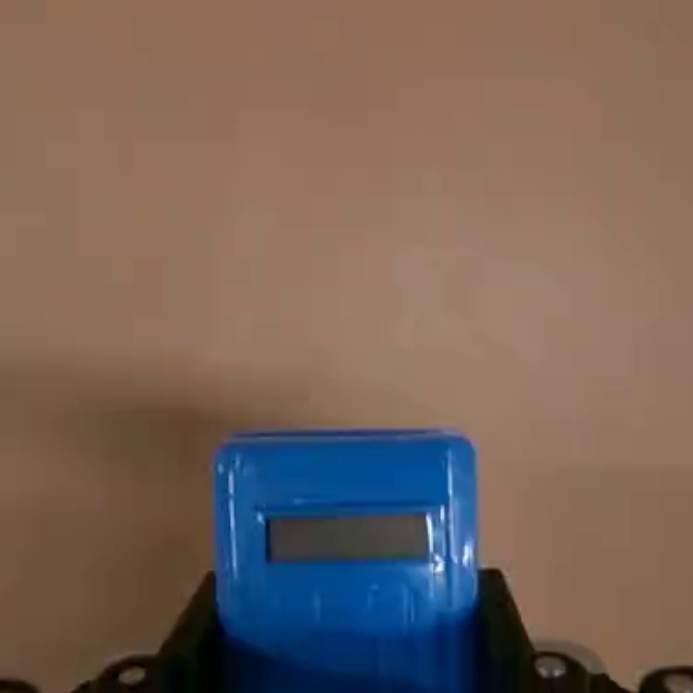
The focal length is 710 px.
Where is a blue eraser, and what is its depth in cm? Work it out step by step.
Position in the image: (346, 536)
Opposite edges: (218, 608), (475, 605)
Size in the image = sqrt((475 - 218)^2 + (608 - 605)^2) = 257 px
Actual size ≈ 4.8 cm
Distance = focal length * actual size / size in the image = 710 * 4.8 / 257 = 13.3 cm
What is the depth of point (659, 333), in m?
0.320
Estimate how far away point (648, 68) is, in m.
0.322
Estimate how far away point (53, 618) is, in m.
0.292
